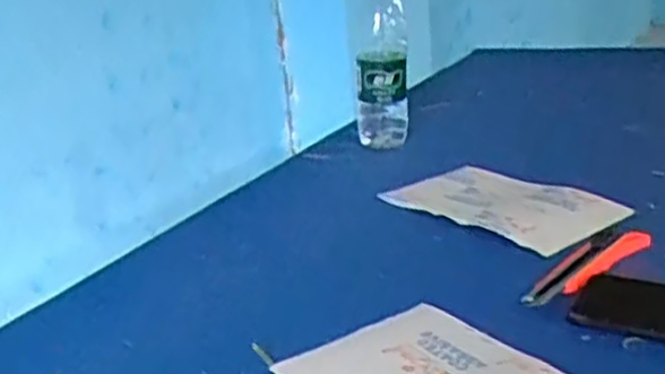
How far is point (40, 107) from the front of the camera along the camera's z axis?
2025 millimetres

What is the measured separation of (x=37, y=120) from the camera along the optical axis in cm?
202.2

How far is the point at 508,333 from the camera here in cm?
60.2

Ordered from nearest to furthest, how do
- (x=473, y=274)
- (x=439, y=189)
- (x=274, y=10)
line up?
(x=473, y=274), (x=439, y=189), (x=274, y=10)

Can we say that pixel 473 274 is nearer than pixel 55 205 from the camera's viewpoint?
Yes

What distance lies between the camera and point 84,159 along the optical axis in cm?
198.2

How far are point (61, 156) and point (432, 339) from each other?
5.208 feet

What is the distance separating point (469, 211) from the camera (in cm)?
84.0

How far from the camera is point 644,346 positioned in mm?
569

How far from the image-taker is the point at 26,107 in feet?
6.677

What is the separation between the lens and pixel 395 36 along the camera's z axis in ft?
3.446

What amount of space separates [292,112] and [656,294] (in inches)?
72.09

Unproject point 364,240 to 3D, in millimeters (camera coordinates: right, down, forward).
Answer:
(33, 54, 837)

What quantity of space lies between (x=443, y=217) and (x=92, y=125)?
4.421ft

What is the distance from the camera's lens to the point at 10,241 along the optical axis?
5.970 ft

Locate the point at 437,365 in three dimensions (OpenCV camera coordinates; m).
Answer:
(0.074, 0.126, 0.573)

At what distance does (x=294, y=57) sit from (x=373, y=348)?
1.821m

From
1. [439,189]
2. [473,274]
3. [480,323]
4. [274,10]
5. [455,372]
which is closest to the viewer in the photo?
[455,372]

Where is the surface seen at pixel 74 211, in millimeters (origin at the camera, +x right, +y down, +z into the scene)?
(-601, 58, 1943)

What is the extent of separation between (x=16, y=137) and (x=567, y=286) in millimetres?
1686

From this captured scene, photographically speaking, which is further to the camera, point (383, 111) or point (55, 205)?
point (55, 205)

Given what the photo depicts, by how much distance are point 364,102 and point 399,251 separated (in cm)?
35.3

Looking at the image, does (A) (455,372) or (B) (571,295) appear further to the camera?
(B) (571,295)
